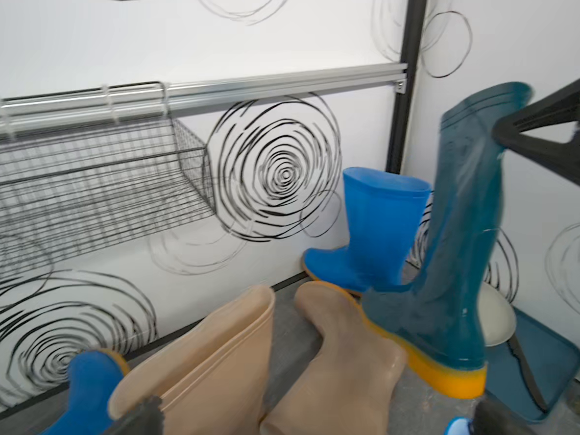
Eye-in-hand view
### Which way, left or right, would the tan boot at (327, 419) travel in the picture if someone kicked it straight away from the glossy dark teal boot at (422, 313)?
Left

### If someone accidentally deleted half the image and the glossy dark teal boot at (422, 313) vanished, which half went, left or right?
Right

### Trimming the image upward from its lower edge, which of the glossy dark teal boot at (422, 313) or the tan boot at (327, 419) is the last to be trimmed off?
The glossy dark teal boot

